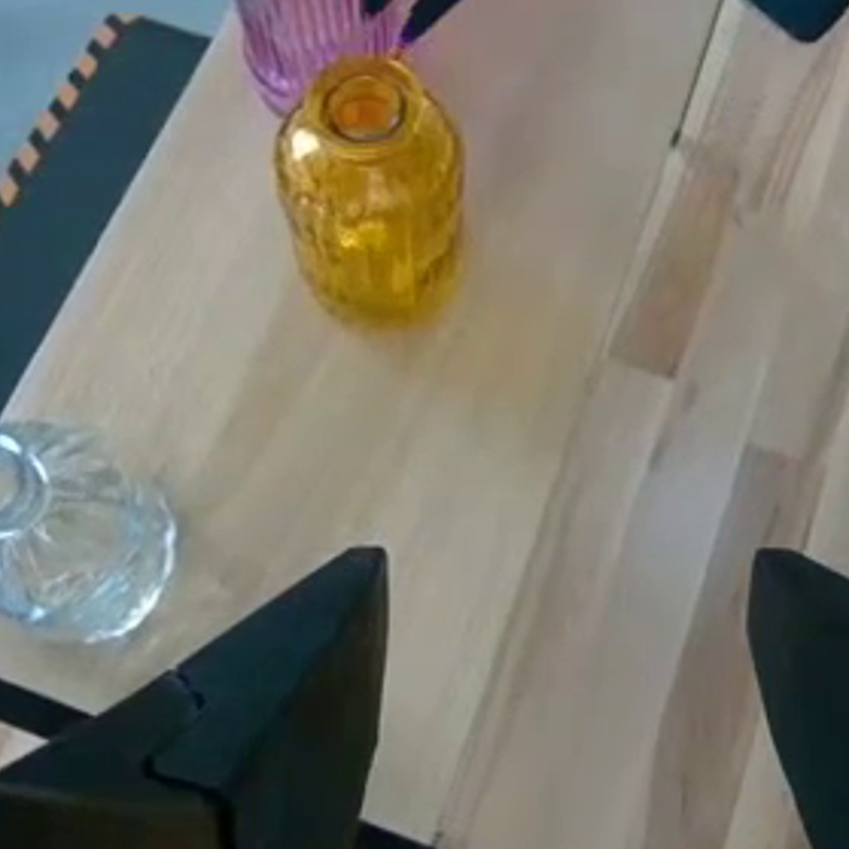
- The yellow vase at 369,159: how wide, in m? Leave out the unit.
= 0.056
